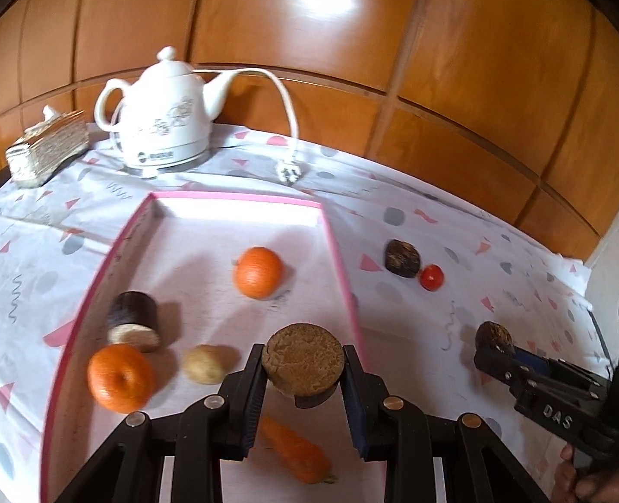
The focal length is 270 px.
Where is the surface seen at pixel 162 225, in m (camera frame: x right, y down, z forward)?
(-0.149, -0.030, 0.242)

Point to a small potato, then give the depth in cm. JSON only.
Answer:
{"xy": [204, 363], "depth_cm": 12.7}

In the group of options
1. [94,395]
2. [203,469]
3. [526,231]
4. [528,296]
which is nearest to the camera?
[203,469]

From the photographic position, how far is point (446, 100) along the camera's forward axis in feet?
1.20

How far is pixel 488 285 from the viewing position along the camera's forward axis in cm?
31.3

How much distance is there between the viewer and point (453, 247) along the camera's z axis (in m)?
0.35

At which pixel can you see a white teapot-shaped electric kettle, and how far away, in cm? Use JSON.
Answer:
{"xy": [166, 110], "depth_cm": 28.1}

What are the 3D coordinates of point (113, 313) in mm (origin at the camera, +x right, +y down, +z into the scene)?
(-118, 34, 125)

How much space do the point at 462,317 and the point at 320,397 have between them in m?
0.23

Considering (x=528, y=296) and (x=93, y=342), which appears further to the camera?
(x=528, y=296)

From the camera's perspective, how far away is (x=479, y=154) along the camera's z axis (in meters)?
0.41

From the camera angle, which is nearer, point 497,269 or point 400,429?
point 400,429

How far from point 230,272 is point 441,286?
22.1 cm

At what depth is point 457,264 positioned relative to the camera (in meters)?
0.32

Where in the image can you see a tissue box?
(48, 147)

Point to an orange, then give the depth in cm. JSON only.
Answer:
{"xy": [120, 380], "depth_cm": 9.7}

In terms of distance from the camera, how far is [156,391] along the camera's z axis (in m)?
0.12

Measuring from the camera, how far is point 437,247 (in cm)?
33.5

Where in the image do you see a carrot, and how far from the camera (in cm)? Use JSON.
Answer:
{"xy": [298, 451], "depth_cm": 10.6}

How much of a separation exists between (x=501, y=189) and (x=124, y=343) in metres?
0.63

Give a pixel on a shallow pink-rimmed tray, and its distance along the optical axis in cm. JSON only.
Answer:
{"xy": [336, 259], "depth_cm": 21.5}

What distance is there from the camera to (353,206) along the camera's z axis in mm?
337

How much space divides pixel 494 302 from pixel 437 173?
0.27 meters
